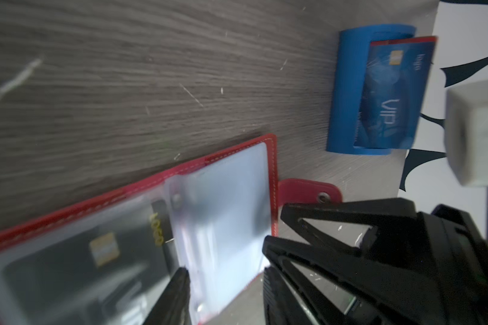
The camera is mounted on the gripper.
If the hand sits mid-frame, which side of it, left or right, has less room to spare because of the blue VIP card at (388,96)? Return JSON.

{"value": "right"}

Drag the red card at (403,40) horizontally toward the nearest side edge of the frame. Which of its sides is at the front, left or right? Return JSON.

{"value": "right"}

